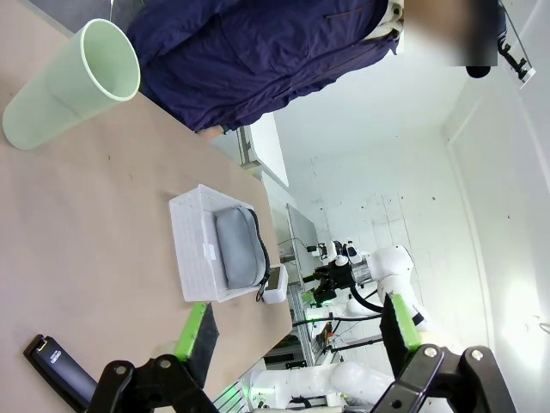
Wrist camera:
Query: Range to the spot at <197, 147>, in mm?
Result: About 748 millimetres from the camera.
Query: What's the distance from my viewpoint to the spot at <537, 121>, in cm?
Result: I'd estimate 167.8 centimetres.
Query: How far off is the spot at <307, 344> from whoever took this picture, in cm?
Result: Close to 194.9 centimetres.
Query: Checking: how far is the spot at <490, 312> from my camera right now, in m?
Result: The depth is 2.844 metres.
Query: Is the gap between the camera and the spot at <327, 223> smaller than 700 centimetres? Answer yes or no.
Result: yes
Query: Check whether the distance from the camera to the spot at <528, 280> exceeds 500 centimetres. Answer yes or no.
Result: no
